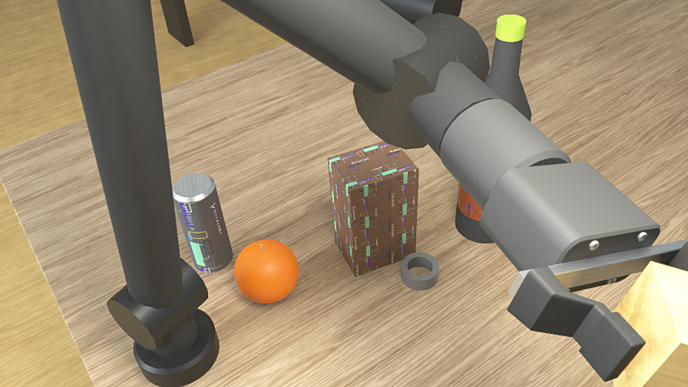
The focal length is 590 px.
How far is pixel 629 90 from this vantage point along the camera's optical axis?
1.060m

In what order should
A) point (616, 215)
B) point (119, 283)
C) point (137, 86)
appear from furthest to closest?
point (119, 283), point (137, 86), point (616, 215)

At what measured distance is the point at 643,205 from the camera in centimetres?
83.7

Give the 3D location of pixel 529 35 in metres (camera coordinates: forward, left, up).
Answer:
(1.237, -0.388, 0.330)

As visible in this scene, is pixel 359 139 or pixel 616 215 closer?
pixel 616 215

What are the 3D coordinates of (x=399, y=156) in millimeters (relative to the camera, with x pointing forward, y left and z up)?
(709, -67, 45)

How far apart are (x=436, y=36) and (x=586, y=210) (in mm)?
166

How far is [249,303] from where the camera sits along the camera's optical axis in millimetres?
741

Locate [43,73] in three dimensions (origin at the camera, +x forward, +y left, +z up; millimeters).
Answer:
(2487, 1265, 506)

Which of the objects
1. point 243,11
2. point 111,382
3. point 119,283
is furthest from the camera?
point 119,283

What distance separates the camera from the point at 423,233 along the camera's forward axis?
0.817 m

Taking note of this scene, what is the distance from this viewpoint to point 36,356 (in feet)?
4.654

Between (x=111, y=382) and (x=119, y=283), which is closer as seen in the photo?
(x=111, y=382)

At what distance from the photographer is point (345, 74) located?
38.9cm

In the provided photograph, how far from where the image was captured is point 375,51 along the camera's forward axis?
1.222 ft

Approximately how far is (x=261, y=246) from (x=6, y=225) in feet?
4.645

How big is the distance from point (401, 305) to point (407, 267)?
5.0 cm

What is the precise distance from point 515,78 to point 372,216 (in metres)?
0.227

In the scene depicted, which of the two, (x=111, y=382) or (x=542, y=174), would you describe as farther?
(x=111, y=382)

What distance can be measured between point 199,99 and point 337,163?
0.508 m

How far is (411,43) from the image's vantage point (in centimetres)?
38.2

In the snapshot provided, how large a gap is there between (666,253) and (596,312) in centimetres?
8.2

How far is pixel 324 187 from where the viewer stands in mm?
902
